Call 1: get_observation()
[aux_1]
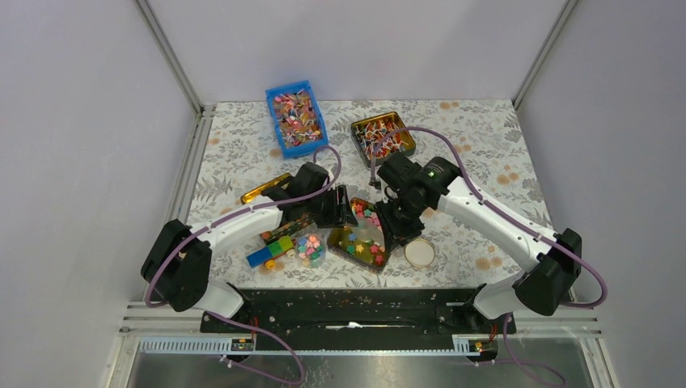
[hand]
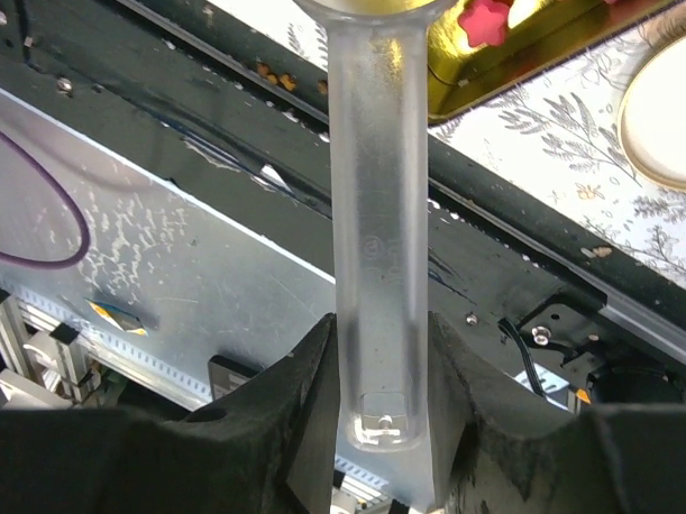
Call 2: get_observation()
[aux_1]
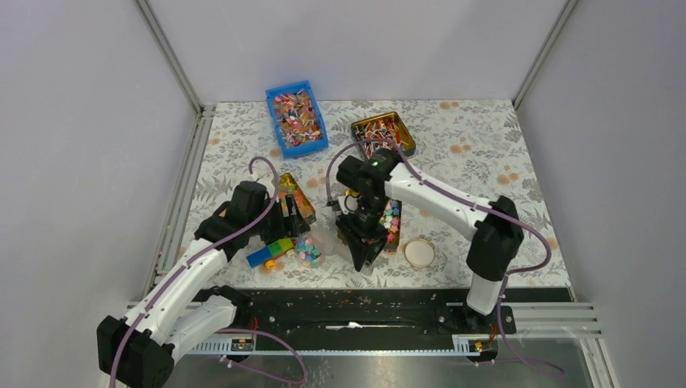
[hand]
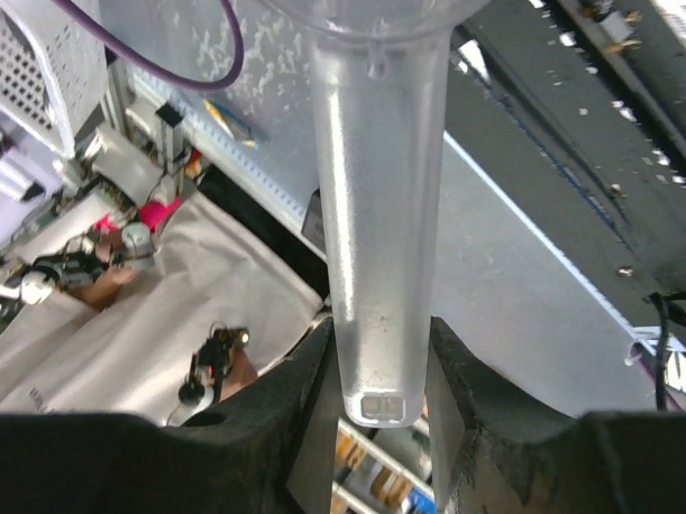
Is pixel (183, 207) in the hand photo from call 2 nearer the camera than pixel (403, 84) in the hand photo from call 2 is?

Nope.

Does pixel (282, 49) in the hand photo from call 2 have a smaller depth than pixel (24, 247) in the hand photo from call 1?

Yep.

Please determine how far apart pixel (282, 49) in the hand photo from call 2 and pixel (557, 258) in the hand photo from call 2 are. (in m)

0.278

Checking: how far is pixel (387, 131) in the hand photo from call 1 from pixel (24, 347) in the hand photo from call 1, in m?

0.887

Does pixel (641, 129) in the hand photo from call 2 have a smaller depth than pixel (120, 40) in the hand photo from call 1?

Yep.

